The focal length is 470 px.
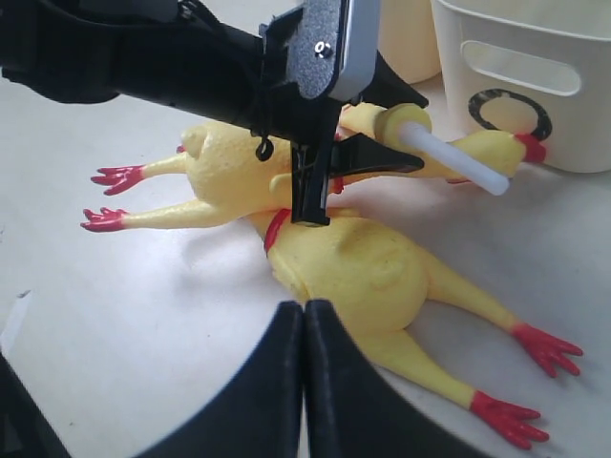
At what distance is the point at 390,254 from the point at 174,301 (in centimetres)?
21.8

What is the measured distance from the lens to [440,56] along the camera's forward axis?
0.370m

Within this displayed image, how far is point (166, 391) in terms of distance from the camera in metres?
0.383

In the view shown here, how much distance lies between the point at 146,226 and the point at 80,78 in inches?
7.65

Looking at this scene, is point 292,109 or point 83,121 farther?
point 83,121

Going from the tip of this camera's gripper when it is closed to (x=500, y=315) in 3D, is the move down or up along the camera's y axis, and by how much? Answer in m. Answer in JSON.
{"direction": "down", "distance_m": 0.040}

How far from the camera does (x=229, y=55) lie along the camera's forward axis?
24.2 centimetres

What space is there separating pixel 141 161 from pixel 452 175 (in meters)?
0.349

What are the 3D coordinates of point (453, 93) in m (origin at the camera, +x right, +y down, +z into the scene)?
(0.122, -0.095, 0.385)

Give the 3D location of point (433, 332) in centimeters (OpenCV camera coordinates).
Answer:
(9.4, 8.9, 34.3)

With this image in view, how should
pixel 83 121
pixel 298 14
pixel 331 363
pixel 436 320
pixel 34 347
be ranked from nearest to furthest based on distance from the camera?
pixel 331 363 < pixel 298 14 < pixel 436 320 < pixel 34 347 < pixel 83 121

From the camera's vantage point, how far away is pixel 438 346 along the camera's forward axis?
33.7 cm

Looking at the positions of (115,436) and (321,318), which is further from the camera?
(115,436)

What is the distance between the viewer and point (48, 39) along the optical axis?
19.8 cm

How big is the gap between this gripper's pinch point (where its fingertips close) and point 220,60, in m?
0.168

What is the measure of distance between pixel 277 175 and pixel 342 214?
5.8cm

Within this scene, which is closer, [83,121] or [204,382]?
[204,382]

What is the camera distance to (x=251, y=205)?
0.359 m

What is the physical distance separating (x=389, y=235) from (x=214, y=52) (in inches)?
6.48

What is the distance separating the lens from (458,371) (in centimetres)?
32.4

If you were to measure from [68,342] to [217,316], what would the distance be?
0.151 meters

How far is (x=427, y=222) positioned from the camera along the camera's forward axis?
391 mm

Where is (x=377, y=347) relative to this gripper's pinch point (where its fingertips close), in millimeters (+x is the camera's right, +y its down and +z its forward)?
(51, 63, 206)

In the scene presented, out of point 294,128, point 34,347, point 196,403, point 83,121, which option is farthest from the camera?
point 83,121

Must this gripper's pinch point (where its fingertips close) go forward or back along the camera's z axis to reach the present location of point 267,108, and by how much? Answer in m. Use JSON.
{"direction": "forward", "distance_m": 0.140}

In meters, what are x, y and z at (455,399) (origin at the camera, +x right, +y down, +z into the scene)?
(0.099, 0.123, 0.309)

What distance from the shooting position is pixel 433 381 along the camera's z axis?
1.036 feet
